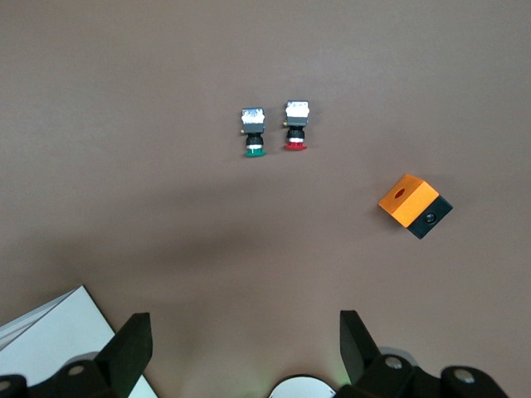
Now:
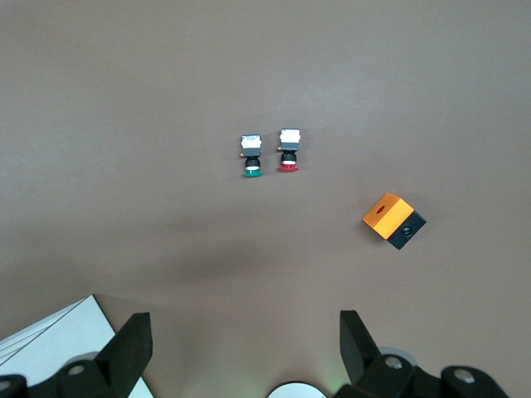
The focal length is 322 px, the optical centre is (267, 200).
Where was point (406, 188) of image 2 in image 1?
[429, 169]
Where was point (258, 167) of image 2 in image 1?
[261, 145]
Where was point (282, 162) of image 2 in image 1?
[288, 139]
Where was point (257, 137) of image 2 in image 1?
[260, 111]
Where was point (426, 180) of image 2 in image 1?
[452, 159]
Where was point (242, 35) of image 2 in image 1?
out of view
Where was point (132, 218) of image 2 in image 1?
[121, 203]
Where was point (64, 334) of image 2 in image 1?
[50, 330]
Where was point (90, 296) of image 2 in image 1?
[81, 287]
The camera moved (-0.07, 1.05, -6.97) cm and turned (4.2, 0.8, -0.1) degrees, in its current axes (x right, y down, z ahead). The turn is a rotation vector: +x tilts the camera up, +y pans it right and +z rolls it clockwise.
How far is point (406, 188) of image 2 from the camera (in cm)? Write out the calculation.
Same point in image 1: (429, 169)
Lens distortion: small
With the camera's turn undone = (429, 169) rotated by (-4.2, -0.8, 0.1) degrees = (423, 193)
Parallax in x = 423 − 406 = 17 px
Pixels from centre = 423 − 267 = 156 px
Depth = (focal length × move right − pixels from centre × move ahead) / parallax = (322 × (-0.07) − 156 × (-6.97)) / 17 = (-22.54 − (-1087.32)) / 17 = 1064.78 / 17 = 62.6 cm
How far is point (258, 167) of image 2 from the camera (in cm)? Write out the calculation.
Same point in image 1: (261, 145)
Lens distortion: small
With the camera's turn undone = (261, 145) rotated by (-4.2, -0.8, 0.1) degrees = (257, 169)
Parallax in y = 169 − 167 = 2 px, too small to triangulate
Depth ≈ 61.0 cm
